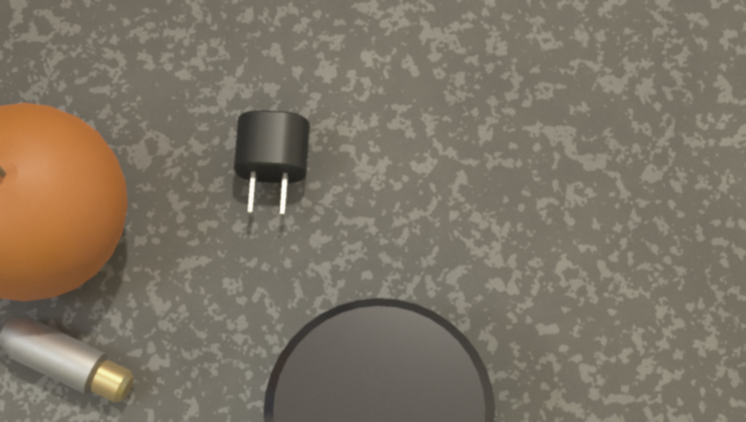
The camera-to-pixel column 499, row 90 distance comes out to 23 inches.
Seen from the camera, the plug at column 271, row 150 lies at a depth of 21 inches.
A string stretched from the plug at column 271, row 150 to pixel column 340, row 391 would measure 4 inches.
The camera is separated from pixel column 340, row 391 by 20 inches.
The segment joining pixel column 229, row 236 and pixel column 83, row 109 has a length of 3 inches.
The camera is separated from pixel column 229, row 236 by 22 inches.
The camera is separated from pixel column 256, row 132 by 21 inches.
